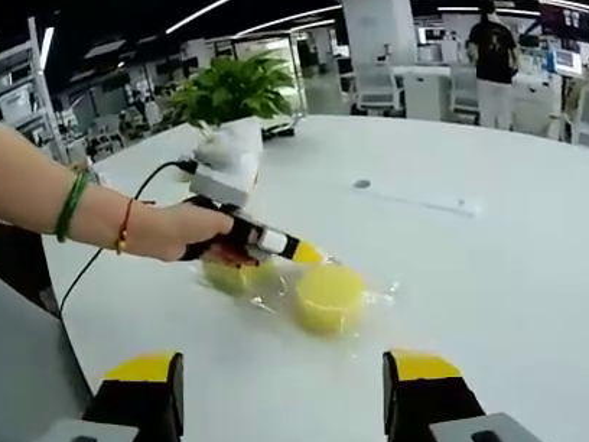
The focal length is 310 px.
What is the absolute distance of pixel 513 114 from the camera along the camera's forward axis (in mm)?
2163

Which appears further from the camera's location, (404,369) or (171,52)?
(171,52)

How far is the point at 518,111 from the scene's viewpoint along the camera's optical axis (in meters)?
2.120

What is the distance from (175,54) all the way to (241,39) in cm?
143.0

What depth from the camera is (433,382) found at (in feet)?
0.261

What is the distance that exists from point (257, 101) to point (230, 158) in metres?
0.561

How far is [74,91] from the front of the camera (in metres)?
4.251

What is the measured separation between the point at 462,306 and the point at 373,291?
0.377 feet

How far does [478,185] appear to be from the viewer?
541mm

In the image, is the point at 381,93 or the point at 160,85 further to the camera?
the point at 160,85

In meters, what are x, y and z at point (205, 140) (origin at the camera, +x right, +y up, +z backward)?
(-0.096, 0.088, -0.314)

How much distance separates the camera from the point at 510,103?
6.740ft

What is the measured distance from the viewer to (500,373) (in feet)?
0.727

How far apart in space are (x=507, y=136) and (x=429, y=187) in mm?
507

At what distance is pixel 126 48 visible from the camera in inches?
183.45

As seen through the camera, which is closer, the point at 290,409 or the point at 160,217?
the point at 290,409

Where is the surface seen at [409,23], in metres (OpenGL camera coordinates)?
(2.186, 3.675, -4.541)
